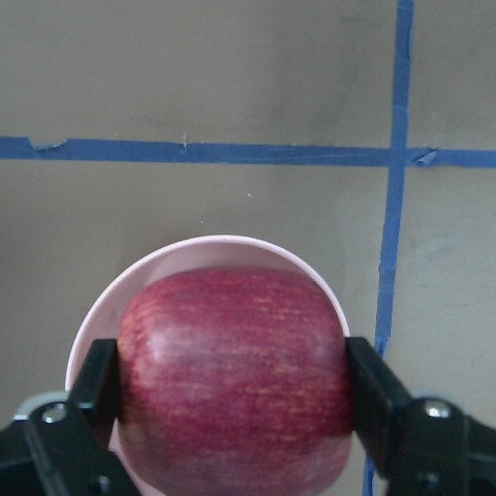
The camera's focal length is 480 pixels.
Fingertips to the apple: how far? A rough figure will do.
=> 29 mm
